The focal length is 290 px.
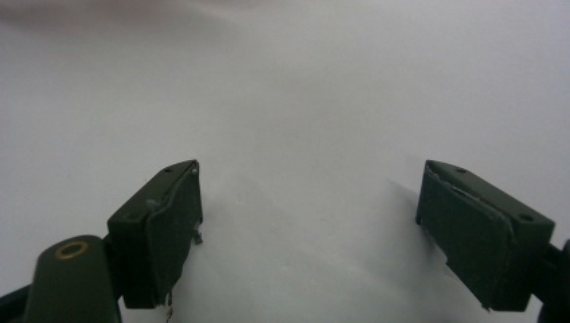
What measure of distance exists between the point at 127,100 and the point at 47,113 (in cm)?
3.3

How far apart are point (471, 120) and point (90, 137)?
160 millimetres

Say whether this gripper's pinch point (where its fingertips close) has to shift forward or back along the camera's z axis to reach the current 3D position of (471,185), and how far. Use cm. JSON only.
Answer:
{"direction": "back", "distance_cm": 4.2}

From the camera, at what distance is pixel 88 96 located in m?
0.129

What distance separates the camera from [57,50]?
0.466ft

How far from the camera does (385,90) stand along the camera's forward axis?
0.131 meters

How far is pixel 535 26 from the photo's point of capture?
15.2 centimetres

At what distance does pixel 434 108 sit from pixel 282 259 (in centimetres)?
9.1

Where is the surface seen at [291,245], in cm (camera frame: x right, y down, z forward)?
(0.2, 2.8, 10.0)

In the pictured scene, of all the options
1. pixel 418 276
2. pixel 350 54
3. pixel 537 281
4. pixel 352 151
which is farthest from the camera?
pixel 350 54

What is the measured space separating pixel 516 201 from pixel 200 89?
0.389 feet

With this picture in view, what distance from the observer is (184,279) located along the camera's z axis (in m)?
0.095

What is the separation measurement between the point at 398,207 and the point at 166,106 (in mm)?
103

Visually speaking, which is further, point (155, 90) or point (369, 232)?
point (155, 90)

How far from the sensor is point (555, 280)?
5.6 centimetres

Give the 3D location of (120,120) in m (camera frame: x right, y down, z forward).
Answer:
(-0.069, -0.018, 0.123)

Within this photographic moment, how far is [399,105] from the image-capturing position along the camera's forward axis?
5.02 inches

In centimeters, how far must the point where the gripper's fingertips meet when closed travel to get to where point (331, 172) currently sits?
1.0

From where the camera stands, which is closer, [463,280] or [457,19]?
[463,280]

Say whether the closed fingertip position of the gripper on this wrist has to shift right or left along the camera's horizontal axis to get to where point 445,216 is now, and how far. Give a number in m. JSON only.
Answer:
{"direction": "right", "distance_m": 0.033}

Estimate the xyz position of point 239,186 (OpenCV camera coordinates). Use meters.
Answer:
(-0.016, 0.009, 0.110)

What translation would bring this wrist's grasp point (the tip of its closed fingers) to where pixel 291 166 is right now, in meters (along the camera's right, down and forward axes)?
(-0.006, -0.007, 0.001)

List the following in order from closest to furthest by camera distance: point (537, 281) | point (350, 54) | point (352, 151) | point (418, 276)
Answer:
point (537, 281) < point (418, 276) < point (352, 151) < point (350, 54)

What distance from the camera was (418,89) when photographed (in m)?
0.132

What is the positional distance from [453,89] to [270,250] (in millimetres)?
108

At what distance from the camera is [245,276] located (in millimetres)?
95

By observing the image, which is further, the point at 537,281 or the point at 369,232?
the point at 369,232
